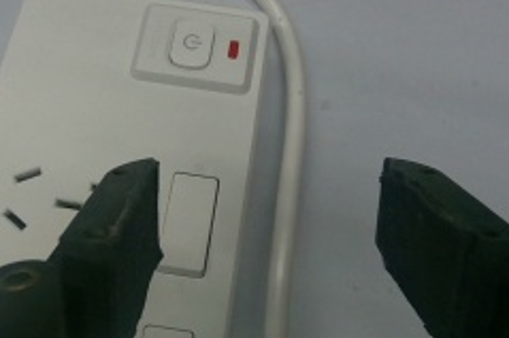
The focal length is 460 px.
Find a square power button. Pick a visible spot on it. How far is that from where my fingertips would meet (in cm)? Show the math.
Where the fingertips would meet: at (265, 200), depth: about 11.2 cm
Square power button: at (196, 43), depth: about 14.9 cm
Forward = object depth - fingertip depth = 14.9 - 11.2 = 3.7 cm
Right of the fingertips: about -1.9 cm
Down from the fingertips: about -4.8 cm
Distance = sqrt(forward^2 + right^2 + down^2) = sqrt(3.7^2 + (-1.9)^2 + (-4.8)^2) = 6.4 cm
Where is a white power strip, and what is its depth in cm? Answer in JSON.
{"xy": [128, 86], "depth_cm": 14.6}
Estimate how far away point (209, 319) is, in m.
0.126
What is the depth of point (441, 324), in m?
0.078
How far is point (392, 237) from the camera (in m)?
0.096
